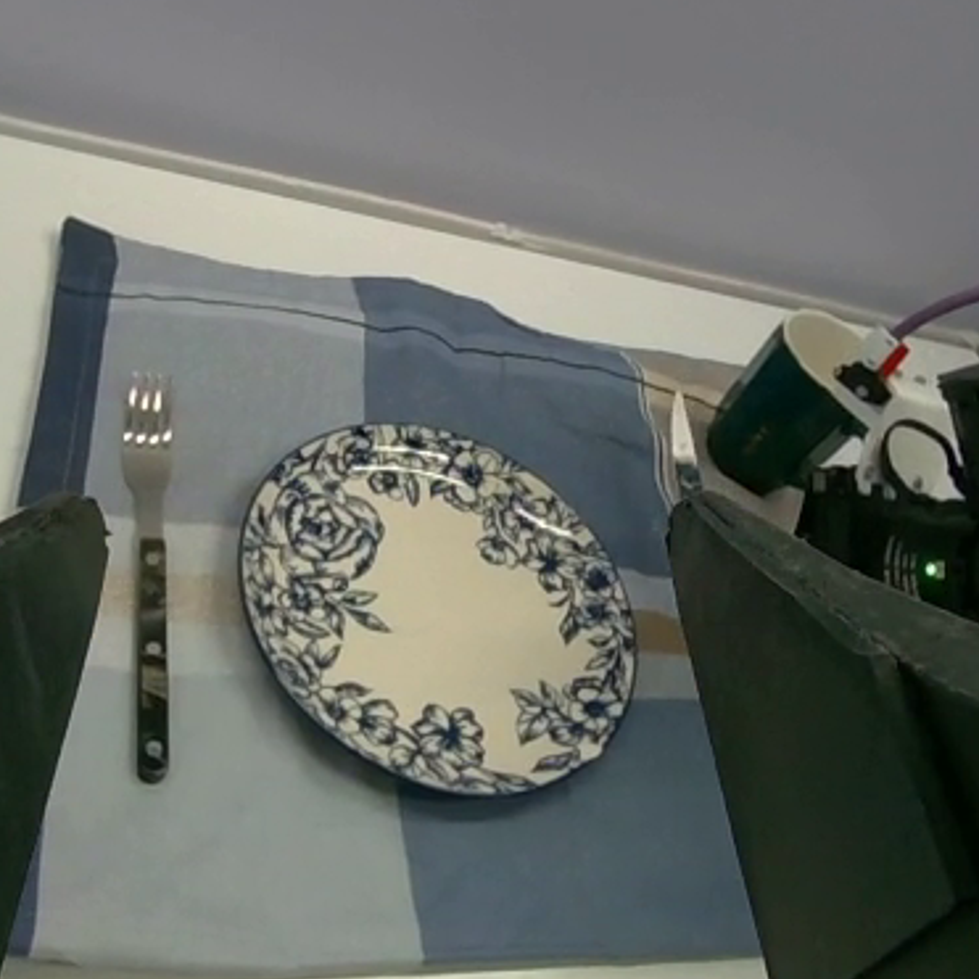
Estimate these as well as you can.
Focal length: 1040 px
Work out how far the gripper fingertips are from the plate @ <439, 610>.
(A) 39.4 centimetres
(B) 24.7 centimetres
(C) 15.4 centimetres
A
How much more must the gripper move forward for its fingers to be level with the fork @ <146, 444>?
(A) 60.8 centimetres
(B) 23.5 centimetres
(C) 37.8 centimetres
(D) 14.6 centimetres
B
How should I move, left or right, to get my gripper in line with the fork @ <146, 444>?
(A) left
(B) right
A
lateral offset of the placemat @ <281, 856> from the gripper fingers?
(A) 5.4 centimetres left
(B) 5.4 centimetres right
A
Tool tip moves 2 centimetres along its heading. Still short of the placemat @ <281, 856> afterwards?
(A) Yes
(B) No
A
